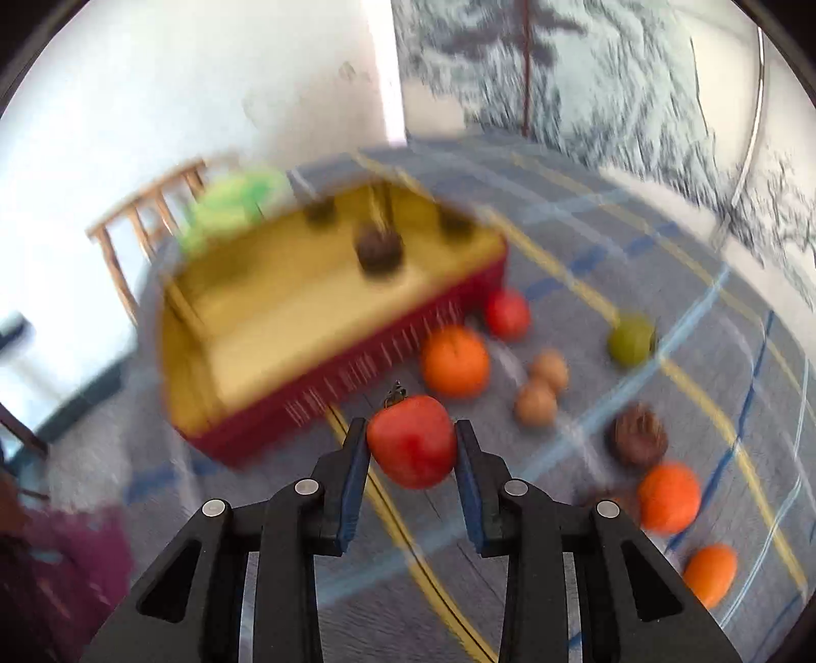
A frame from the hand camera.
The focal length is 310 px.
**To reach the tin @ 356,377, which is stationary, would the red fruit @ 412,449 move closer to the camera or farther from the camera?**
farther

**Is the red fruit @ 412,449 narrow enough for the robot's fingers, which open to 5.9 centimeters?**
yes

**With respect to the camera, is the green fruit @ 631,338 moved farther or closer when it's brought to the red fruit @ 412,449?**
closer

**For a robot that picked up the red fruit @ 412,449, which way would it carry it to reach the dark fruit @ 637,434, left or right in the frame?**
right

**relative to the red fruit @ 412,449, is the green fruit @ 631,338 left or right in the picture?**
right

